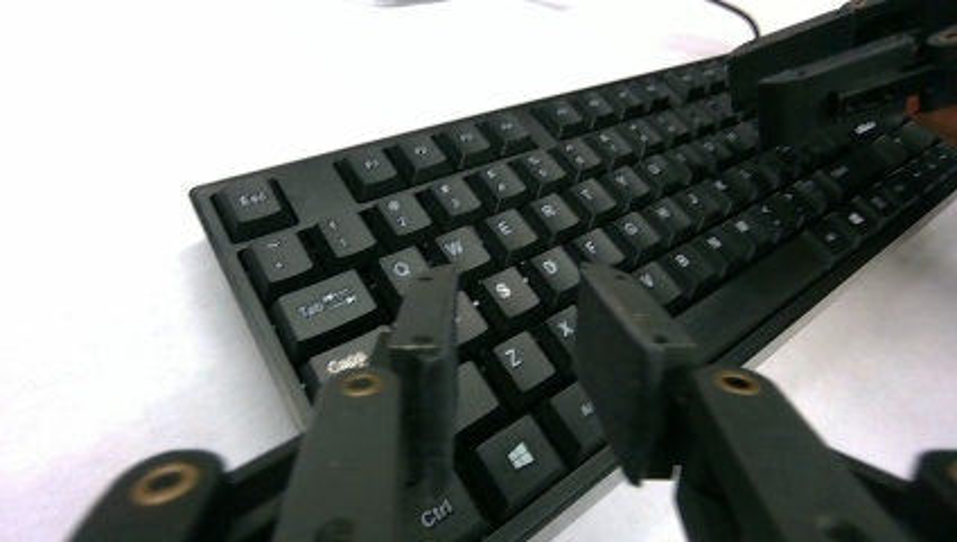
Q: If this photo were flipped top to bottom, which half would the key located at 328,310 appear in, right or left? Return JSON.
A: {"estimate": "left"}
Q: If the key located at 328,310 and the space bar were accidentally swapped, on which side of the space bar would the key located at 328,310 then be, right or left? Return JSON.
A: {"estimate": "right"}
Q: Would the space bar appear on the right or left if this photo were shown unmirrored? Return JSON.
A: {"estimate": "right"}
